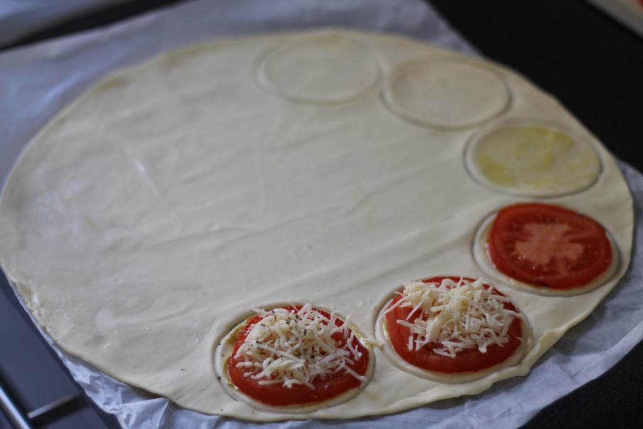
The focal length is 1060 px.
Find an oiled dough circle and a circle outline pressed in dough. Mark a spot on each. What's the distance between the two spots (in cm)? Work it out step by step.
Oiled dough circle: pixel (532, 159), depth ≈ 65.8 cm
Circle outline pressed in dough: pixel (523, 191), depth ≈ 63.2 cm
Gap in the image plane ≈ 2.3 cm
Depth gap = 65.8 − 63.2 = 2.6 cm
Total distance = √(gap in the image plane² + depth gap²) = √(2.3² + 2.6²) = 3.5 cm
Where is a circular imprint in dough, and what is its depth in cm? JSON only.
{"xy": [286, 409], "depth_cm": 50.9}
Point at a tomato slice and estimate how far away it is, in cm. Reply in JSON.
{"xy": [297, 390], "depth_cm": 50.7}
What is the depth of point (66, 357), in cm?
54.2
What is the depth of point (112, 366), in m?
0.533
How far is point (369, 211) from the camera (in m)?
0.624
